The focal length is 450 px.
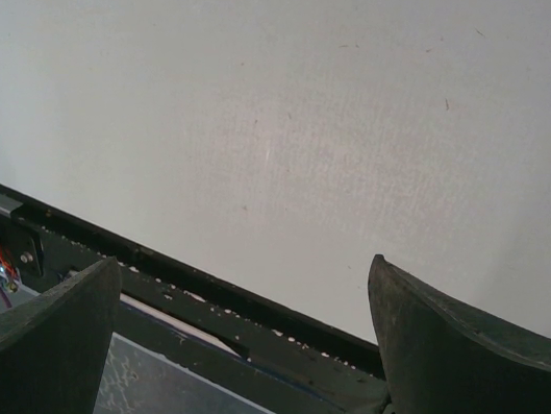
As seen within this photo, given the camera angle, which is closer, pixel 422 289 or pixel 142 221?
pixel 422 289

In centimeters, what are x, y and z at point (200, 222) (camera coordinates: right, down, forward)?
(-6.7, 1.4, 39.5)

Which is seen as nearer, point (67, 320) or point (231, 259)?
point (67, 320)

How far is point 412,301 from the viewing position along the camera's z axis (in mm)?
110

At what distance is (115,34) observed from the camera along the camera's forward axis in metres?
0.334

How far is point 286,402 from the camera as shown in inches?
18.24

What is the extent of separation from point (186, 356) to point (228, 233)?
0.190 metres

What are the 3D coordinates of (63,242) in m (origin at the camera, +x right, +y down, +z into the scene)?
(-0.239, 0.040, 0.488)

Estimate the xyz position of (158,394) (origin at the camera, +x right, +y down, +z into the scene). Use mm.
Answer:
(-151, 242, 565)

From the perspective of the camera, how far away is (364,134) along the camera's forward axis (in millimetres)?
299

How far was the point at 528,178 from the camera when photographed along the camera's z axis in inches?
10.78

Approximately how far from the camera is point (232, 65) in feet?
1.018

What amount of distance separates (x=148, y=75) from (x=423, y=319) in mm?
299

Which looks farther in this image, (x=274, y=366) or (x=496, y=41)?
(x=274, y=366)

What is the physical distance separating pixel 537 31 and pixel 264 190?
19.8 cm

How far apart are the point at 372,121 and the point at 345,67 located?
38mm

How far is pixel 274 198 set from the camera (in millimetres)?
352

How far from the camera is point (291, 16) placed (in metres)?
0.280

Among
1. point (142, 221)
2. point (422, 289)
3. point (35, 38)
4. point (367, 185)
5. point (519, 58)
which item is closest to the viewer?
point (422, 289)

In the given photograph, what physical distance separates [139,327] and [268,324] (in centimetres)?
17.2

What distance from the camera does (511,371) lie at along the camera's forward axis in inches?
2.78

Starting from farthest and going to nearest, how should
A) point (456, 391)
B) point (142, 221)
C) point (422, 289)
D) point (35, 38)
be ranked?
point (142, 221) > point (35, 38) > point (422, 289) > point (456, 391)

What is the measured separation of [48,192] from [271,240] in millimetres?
255
